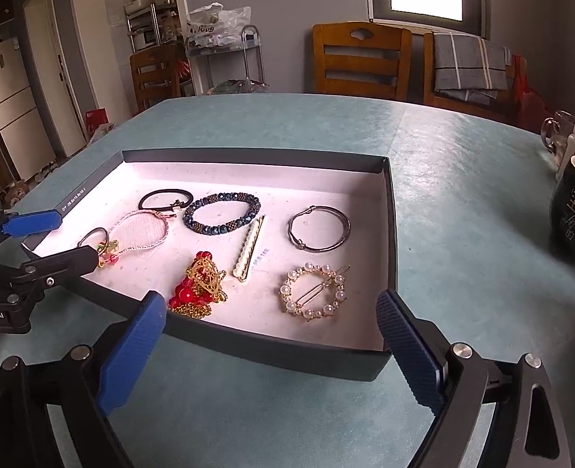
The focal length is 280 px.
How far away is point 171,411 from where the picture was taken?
0.399 ft

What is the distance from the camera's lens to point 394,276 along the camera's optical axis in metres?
0.13

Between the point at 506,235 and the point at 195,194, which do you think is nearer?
the point at 506,235

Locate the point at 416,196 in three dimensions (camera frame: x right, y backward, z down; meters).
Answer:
(0.124, -0.247, -0.034)

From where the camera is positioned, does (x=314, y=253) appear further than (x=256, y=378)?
Yes

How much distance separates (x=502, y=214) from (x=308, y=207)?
195mm

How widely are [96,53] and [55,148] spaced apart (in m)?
1.57

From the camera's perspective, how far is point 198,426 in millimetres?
116

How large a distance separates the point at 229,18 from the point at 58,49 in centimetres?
268.9

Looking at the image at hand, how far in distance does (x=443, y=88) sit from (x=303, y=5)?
2.251ft

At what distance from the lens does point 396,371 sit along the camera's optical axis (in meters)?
0.13

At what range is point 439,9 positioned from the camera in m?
0.80

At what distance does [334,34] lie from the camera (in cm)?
93.7

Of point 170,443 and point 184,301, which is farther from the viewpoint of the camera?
point 184,301

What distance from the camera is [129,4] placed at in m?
1.50

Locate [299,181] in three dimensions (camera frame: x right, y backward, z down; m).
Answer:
(0.011, -0.254, -0.048)

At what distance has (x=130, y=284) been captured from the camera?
186 mm
